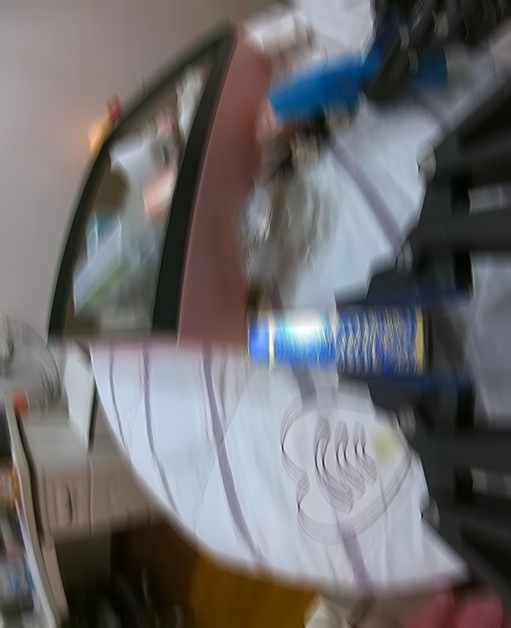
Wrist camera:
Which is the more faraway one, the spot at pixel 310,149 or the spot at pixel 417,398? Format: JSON {"result": "spot at pixel 310,149"}
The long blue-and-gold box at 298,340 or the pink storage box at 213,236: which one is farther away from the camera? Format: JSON {"result": "pink storage box"}
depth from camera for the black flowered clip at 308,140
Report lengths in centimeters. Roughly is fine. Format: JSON {"result_cm": 16}
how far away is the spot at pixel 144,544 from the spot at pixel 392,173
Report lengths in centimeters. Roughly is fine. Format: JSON {"result_cm": 194}
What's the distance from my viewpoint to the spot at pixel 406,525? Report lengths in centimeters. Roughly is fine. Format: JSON {"result_cm": 9}
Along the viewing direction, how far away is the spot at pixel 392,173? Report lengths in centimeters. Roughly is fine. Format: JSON {"result_cm": 13}
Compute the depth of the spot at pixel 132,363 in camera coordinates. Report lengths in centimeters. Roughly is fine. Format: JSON {"result_cm": 24}
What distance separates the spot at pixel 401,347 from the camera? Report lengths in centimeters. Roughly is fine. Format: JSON {"result_cm": 9}
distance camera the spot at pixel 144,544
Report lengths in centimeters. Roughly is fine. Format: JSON {"result_cm": 131}
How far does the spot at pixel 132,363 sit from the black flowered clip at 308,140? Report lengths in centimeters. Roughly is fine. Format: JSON {"result_cm": 21}
